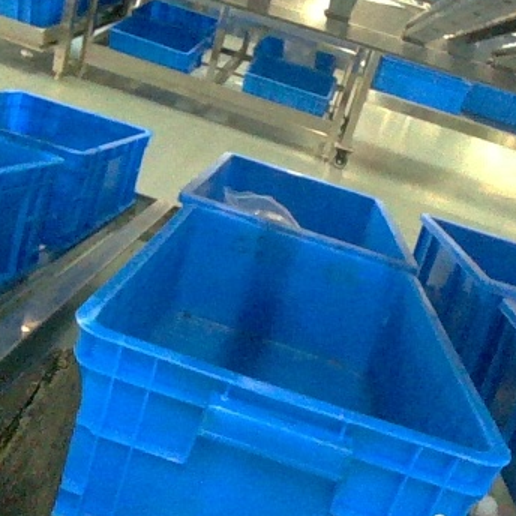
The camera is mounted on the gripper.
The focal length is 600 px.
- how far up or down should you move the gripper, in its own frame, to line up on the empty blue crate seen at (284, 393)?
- Down 9.4 in.
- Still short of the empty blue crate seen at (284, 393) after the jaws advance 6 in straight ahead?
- Yes.
